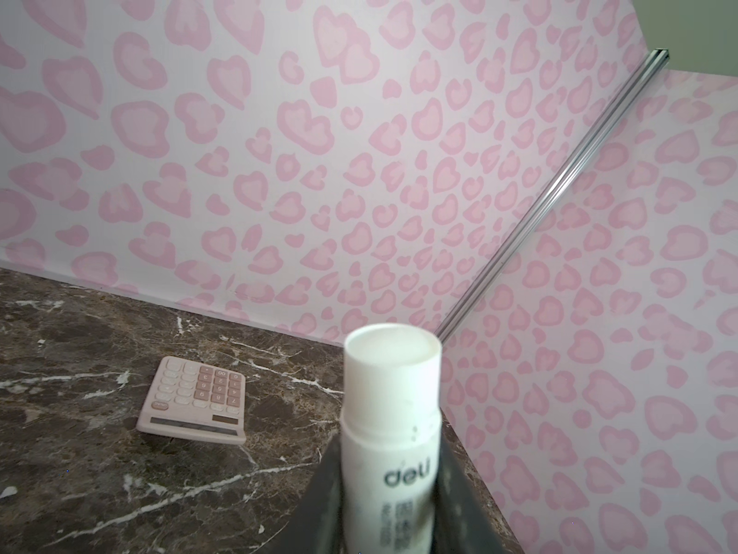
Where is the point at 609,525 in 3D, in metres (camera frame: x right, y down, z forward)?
(0.445, 0.427, 0.545)

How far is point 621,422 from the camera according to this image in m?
0.574

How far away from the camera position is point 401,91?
22.19 inches

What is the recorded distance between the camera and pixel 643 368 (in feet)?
1.876

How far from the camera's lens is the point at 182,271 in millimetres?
580

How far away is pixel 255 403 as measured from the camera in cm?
50.7

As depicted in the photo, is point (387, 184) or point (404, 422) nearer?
point (404, 422)

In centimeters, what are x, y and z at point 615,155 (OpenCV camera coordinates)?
(59.8, -27.5, 71.5)

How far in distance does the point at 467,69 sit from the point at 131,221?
64.0 cm

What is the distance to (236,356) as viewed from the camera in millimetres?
561

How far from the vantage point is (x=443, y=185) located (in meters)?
0.692

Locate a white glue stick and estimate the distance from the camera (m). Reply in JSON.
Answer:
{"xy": [390, 383], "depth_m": 0.069}

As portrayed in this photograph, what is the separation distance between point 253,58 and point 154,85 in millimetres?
138

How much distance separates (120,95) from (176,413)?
399 millimetres

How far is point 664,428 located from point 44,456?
0.877m

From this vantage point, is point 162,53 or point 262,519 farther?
point 162,53

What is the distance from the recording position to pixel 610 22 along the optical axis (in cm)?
63.6

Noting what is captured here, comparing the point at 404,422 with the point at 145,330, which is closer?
the point at 404,422
